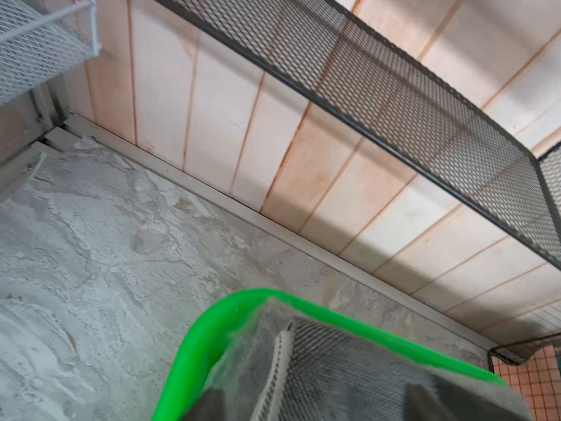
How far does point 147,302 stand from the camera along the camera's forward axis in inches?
11.94

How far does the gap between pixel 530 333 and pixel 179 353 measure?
0.534 meters

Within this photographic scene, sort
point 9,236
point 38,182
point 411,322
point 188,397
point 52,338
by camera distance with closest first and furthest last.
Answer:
point 188,397, point 52,338, point 9,236, point 38,182, point 411,322

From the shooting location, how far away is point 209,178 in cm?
40.6

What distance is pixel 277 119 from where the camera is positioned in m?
0.317

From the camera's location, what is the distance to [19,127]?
36.2cm

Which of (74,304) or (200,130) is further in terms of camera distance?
(200,130)

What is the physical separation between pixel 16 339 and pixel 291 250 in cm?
27.3

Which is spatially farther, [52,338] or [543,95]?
[52,338]

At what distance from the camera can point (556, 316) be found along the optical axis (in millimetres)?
371

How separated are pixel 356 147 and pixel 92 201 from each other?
29.5 centimetres

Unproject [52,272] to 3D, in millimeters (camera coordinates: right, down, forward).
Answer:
(-212, 56, 295)

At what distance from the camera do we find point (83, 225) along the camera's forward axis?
0.327 metres

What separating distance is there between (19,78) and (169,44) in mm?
121

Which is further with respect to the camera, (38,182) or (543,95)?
(38,182)

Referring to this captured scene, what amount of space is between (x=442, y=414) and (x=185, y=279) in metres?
0.298

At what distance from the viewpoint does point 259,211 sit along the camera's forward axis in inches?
16.42

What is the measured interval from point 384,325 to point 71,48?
0.430 m

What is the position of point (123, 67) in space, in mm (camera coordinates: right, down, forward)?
(-162, -140, 337)

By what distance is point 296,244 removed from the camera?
405 millimetres

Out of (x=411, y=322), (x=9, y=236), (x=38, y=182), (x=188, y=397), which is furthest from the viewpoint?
(x=411, y=322)

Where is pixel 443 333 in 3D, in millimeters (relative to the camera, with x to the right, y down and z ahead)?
(251, 178, 401)

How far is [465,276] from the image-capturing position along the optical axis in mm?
382
